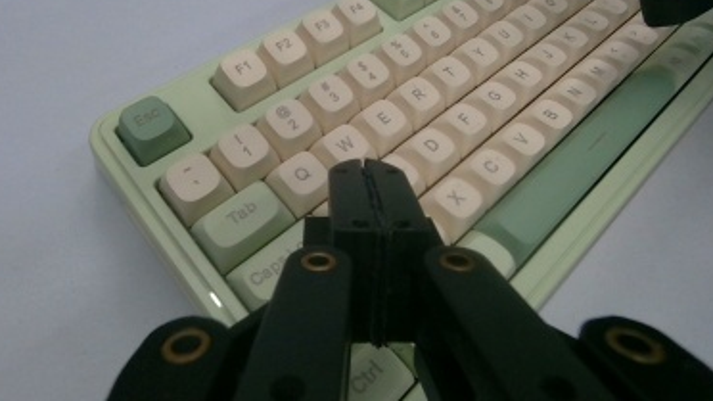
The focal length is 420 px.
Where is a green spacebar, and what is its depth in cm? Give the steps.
Position in the image: (522, 219)
Endpoints: (562, 142), (597, 178)
Size in the image = √((597 - 562)² + (178 - 142)²) = 50 px
Physical size ≈ 1.7 cm
Distance = focal length · physical size / size in the image = 420 · 1.7 / 50 = 14.3 cm
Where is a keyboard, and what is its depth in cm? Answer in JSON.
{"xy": [483, 71], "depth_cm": 16.9}
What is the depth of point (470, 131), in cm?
14.9
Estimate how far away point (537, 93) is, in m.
0.168
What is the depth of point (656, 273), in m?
0.154
